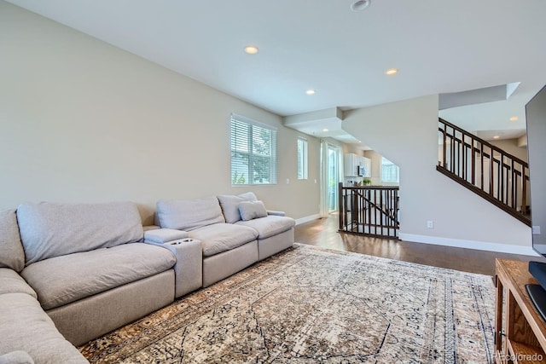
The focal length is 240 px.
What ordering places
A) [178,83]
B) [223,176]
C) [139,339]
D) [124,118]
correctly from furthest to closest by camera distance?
1. [223,176]
2. [178,83]
3. [124,118]
4. [139,339]

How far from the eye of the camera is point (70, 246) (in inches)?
77.0

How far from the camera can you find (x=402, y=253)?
3.51m

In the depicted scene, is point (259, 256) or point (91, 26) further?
point (259, 256)

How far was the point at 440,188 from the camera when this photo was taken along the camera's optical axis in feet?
13.3

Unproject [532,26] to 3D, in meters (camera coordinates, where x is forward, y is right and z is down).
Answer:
(2.22, 2.43, -1.45)

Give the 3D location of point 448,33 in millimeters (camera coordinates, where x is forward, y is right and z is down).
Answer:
(2330, 1722, -1458)

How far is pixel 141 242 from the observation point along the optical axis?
95.0 inches

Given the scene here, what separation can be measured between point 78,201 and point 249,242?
1847 millimetres

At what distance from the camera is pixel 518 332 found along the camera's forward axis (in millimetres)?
1141

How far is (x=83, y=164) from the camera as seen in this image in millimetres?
2410

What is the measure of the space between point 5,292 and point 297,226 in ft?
15.9

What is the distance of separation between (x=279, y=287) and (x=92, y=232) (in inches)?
71.4

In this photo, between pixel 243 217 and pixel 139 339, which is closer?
pixel 139 339

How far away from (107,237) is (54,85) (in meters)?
1.52

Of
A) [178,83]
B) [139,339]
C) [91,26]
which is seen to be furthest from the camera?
[178,83]

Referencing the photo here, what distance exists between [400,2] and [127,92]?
2.87 metres

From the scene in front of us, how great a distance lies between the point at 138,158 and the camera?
2.85m

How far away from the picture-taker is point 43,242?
6.03 feet

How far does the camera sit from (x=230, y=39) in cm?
246

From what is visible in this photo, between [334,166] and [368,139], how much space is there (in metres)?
3.38

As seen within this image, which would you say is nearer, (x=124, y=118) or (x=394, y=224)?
(x=124, y=118)

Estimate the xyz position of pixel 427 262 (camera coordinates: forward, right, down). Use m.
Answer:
(3.10, 2.03, 1.06)
